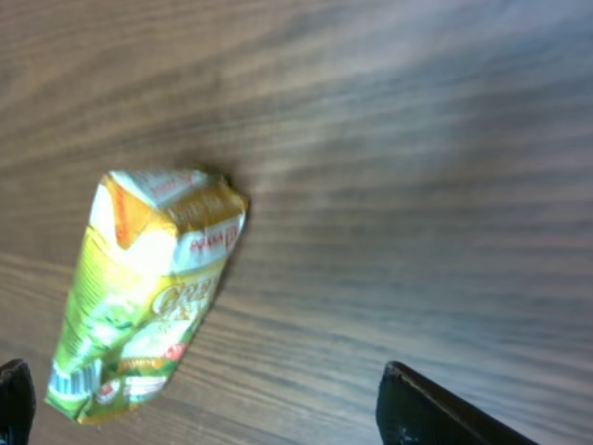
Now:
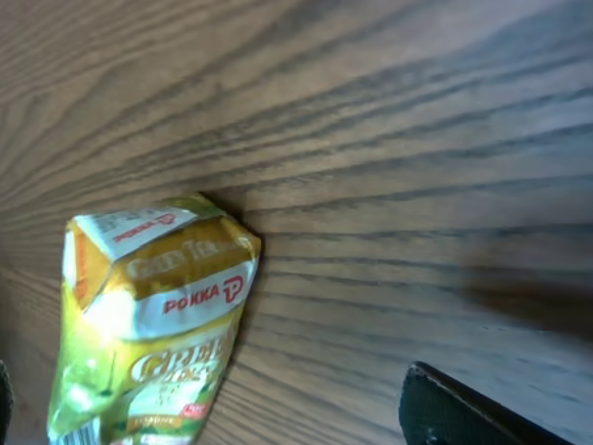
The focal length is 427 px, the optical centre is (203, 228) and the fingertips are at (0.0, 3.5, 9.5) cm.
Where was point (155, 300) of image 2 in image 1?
[186, 238]
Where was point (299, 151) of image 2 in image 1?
[287, 129]
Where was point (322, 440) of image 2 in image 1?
[288, 357]
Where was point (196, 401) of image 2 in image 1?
[179, 340]
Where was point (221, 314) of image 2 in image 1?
[221, 256]
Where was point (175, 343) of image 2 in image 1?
[189, 278]
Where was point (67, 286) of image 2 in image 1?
[92, 234]
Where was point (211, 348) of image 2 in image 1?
[208, 286]
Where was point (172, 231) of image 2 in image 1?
[192, 186]
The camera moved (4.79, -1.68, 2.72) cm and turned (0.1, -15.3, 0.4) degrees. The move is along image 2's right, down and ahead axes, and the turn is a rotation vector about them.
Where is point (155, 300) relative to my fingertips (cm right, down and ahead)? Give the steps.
Match in image 1: (186, 238)
Lens distortion: small
Corrected for the turn = (186, 238) rotated by (-0.1, 15.3, -0.4) degrees = (302, 239)
Parallax in x = 302 - 155 = 147 px
Pixels from centre = 302 - 203 = 99 px
Depth = (focal length · move right - pixels from centre · move ahead) / parallax = (427 · 4.79 - 99 · 2.72) / 147 = (2045.33 - 269.28) / 147 = 1776.05 / 147 = 12.1 cm
Right of the camera = (x - centre x) · depth / focal length = (155 - 203) · 12.1 / 427 = -1.4 cm
Down from the camera = (y - centre y) · depth / focal length = (300 - 228) · 12.1 / 427 = 2.0 cm
From the fingertips = (right, down, depth) - fingertips = (-1.4, 2.0, 12.1) - (0.0, 3.5, 9.5) = (-1.4, -1.5, 2.6) cm
Between the fingers? no
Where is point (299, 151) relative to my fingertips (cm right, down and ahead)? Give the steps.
Match in image 1: (287, 129)
Lens distortion: small
Corrected for the turn = (287, 129) rotated by (-0.1, 15.3, -0.4) degrees = (414, 119)
Parallax in x = 414 - 299 = 115 px
Pixels from centre = 414 - 203 = 211 px
Depth = (focal length · move right - pixels from centre · move ahead) / parallax = (427 · 4.79 - 211 · 2.72) / 115 = (2045.33 - 573.92) / 115 = 1471.41 / 115 = 12.8 cm
Right of the camera = (x - centre x) · depth / focal length = (299 - 203) · 12.8 / 427 = 2.9 cm
Down from the camera = (y - centre y) · depth / focal length = (151 - 228) · 12.8 / 427 = -2.3 cm
From the fingertips = (right, down, depth) - fingertips = (2.9, -2.3, 12.8) - (0.0, 3.5, 9.5) = (2.9, -5.8, 3.3) cm
Between the fingers? no
